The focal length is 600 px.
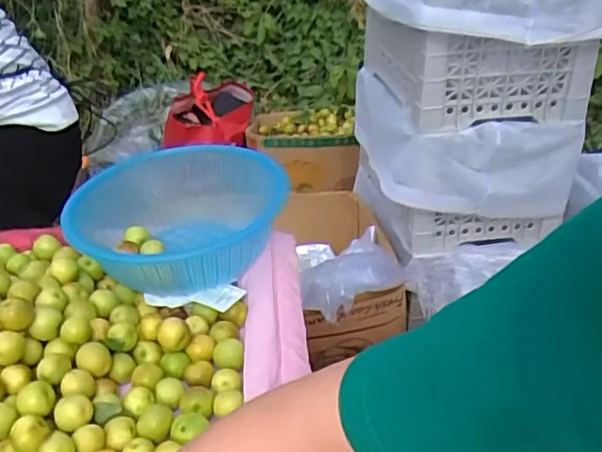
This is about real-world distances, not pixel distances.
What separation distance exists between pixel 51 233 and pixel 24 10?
1.58 metres

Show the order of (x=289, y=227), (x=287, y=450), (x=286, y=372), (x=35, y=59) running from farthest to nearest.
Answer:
(x=289, y=227) → (x=35, y=59) → (x=286, y=372) → (x=287, y=450)

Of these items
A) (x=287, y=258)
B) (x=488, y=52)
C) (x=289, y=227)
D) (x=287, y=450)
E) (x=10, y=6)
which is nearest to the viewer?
(x=287, y=450)

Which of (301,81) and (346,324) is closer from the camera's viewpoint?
(346,324)

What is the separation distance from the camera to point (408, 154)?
1038mm

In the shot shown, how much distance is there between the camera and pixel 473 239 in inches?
45.47

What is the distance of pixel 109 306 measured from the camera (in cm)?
69.4

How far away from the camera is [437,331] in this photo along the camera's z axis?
0.983ft

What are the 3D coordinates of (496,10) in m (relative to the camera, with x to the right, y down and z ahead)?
(0.299, -0.329, 0.922)

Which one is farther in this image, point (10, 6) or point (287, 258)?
point (10, 6)

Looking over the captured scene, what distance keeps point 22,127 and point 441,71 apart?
2.583 feet

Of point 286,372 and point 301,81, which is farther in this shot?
point 301,81

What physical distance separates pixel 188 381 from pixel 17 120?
74.2 centimetres

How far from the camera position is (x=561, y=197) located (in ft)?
3.67

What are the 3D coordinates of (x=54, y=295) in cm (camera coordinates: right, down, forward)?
(-27.5, 7.8, 65.7)

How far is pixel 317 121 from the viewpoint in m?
2.04

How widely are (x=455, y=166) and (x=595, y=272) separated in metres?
0.82

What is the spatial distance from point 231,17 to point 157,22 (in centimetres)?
29.1

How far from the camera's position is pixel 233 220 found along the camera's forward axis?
85.9cm

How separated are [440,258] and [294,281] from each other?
17.81 inches

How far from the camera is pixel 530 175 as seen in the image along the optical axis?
1.06m

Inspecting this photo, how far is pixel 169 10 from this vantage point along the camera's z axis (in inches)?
88.36

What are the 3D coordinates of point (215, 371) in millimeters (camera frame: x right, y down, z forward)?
(-92, 156, 641)
